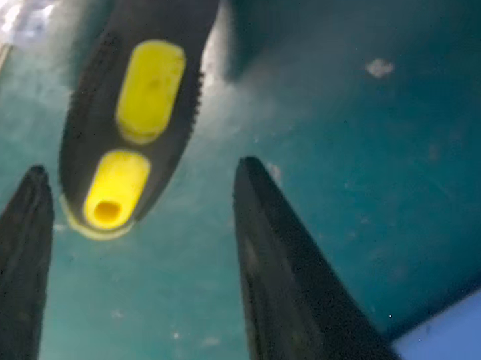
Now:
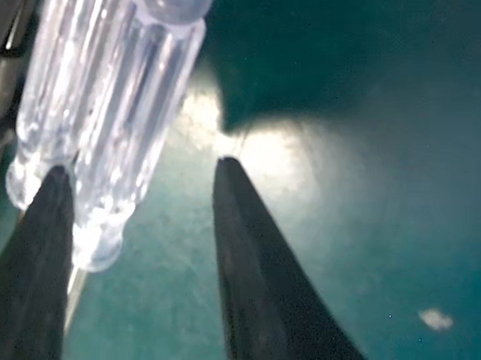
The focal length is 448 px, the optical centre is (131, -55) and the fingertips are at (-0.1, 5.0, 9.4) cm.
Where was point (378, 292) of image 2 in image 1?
[324, 56]
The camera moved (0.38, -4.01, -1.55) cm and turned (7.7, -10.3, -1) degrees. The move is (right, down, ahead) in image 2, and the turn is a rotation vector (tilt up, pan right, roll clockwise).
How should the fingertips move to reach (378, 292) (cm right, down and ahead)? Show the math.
In image 1: (324, 56)
Lens distortion: small, but non-square pixels can throw off triangulation
Depth ≈ 10.5 cm
Right of the camera ≈ 5.8 cm
Down from the camera ≈ 7.7 cm
From the fingertips = (right, down, depth) - fingertips = (5.8, 7.7, 10.5) - (-0.1, 5.0, 9.4) = (5.9, 2.7, 1.1) cm
Would the fingertips close on that exact spot? no
